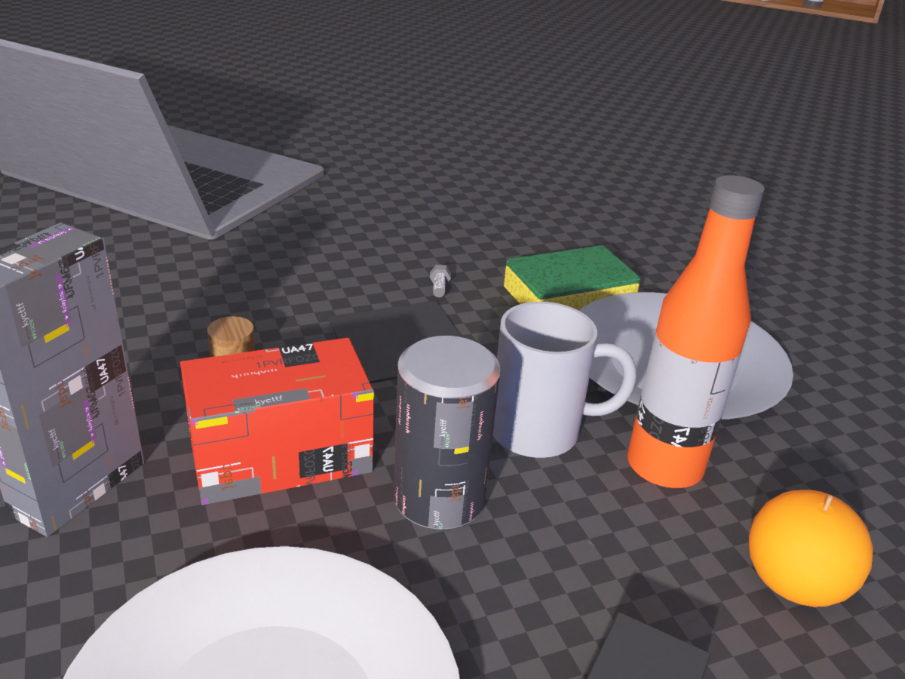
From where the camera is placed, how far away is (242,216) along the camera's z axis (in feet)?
3.121

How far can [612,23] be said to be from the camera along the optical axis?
1.874m

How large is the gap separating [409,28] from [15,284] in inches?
54.94

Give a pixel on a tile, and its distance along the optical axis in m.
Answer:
(390, 334), 0.785 m

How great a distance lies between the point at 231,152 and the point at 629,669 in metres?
0.849

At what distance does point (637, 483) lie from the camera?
0.642m

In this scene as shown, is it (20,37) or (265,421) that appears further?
(20,37)

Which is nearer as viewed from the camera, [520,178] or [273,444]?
[273,444]

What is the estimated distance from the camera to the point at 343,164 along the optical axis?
1.117 m

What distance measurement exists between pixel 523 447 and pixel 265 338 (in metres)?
0.265

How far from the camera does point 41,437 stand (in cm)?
53.0

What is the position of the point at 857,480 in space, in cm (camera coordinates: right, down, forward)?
(31.3, 10.9, 66.1)

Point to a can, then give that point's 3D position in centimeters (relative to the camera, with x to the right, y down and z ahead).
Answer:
(444, 430), at (-0.5, 5.7, 53.7)

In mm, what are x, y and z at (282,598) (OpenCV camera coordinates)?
(-104, 158, 521)

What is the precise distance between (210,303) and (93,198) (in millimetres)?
266

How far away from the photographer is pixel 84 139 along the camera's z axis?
34.55 inches

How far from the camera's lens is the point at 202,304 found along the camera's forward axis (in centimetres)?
81.2

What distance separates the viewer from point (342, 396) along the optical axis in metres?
0.585

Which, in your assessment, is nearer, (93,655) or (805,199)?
(93,655)
